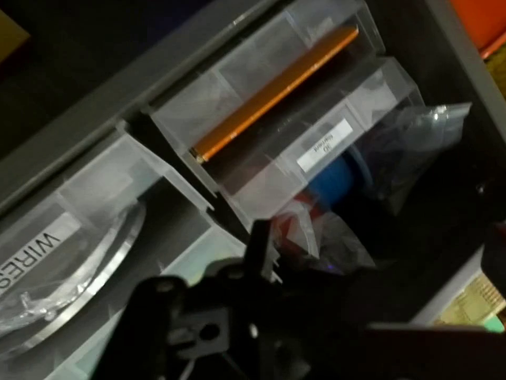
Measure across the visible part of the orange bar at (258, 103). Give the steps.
Actual size ≈ 22.9 cm
Opposite edges: (195, 156), (355, 25)
Apparent size = sqrt((355 - 195)^2 + (156 - 25)^2) = 207 px
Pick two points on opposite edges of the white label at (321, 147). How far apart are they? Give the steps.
Actual size ≈ 8.1 cm
Opposite edges: (300, 167), (349, 123)
Apparent size = sqrt((349 - 300)^2 + (167 - 123)^2) = 66 px
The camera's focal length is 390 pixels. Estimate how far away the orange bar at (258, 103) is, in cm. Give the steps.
Depth = focal length * actual size / apparent size = 390 * 22.9 / 207 = 43.1 cm
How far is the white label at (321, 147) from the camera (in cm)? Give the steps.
Depth = focal length * actual size / apparent size = 390 * 8.1 / 66 = 47.9 cm
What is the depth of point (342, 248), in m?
0.538
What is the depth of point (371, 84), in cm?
47.1
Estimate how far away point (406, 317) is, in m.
0.448
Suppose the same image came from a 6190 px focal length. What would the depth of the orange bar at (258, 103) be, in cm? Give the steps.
Depth = focal length * actual size / apparent size = 6190 * 22.9 / 207 = 684.8 cm
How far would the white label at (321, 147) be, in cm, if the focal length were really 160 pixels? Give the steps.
Depth = focal length * actual size / apparent size = 160 * 8.1 / 66 = 19.6 cm
